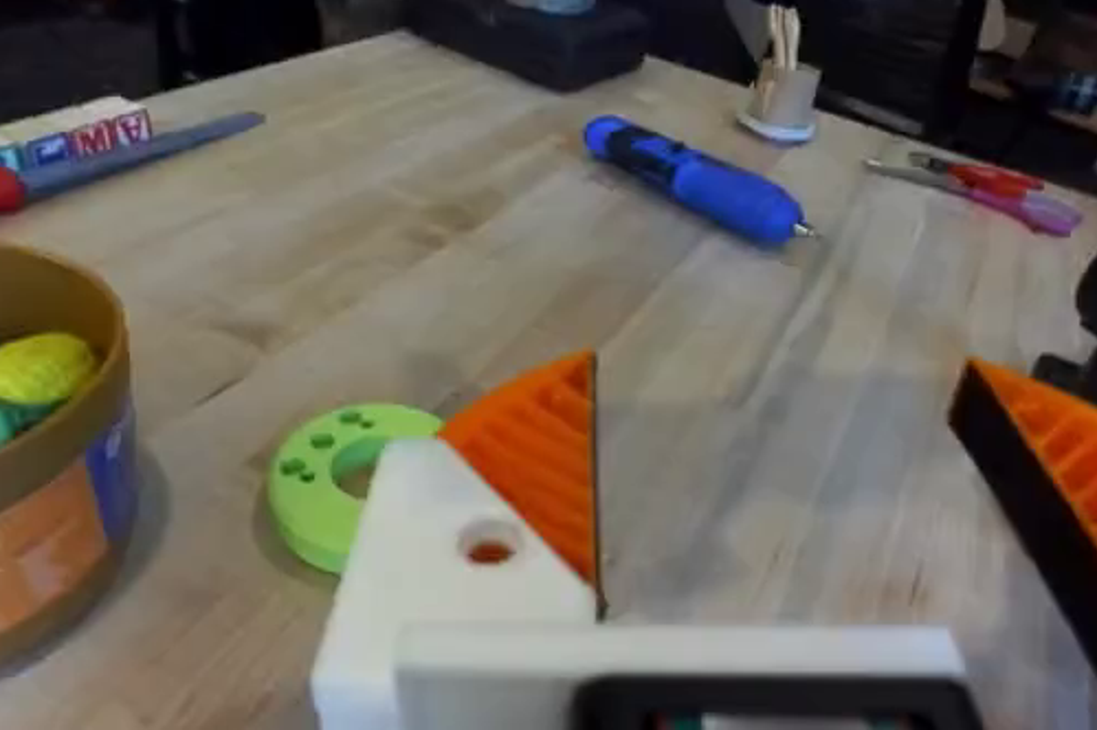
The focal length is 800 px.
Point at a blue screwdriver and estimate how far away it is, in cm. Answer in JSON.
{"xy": [711, 187], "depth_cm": 62.0}
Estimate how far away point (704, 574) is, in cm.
35.6
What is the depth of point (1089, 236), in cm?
74.7
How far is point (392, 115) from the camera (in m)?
0.710
